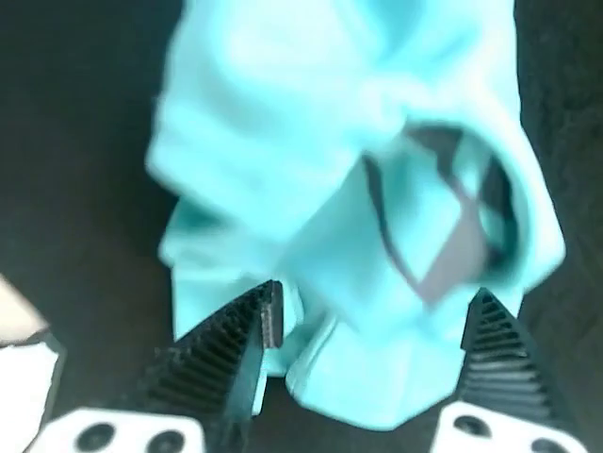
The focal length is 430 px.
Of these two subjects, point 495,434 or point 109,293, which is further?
point 109,293

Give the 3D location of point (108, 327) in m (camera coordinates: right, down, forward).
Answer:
(-0.099, 0.056, 0.227)

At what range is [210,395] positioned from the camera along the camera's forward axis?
0.286 ft

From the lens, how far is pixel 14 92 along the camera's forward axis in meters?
0.188

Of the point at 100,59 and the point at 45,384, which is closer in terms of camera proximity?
the point at 100,59

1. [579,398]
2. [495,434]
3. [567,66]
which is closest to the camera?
[495,434]

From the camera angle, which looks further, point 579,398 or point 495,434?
point 579,398

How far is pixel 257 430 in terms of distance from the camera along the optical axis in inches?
8.78

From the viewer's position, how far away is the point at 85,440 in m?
0.073

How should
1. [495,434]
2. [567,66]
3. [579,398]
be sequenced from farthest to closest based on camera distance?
1. [579,398]
2. [567,66]
3. [495,434]

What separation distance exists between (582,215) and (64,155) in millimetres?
231

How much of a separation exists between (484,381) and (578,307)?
5.48 inches

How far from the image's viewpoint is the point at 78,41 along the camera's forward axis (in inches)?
7.07

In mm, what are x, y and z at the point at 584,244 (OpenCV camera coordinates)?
(125, 11, 186)

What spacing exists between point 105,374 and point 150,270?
0.069 m

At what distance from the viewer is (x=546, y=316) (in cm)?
19.5

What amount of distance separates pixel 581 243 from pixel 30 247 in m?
0.254

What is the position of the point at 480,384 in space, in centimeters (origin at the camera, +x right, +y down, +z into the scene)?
(3.7, 3.3, 8.6)

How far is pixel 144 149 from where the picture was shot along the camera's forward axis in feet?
0.640

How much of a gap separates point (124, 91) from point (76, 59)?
0.023 meters

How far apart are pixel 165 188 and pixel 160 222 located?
0.017 meters

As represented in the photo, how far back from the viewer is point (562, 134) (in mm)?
175

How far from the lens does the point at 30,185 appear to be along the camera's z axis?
7.99 inches
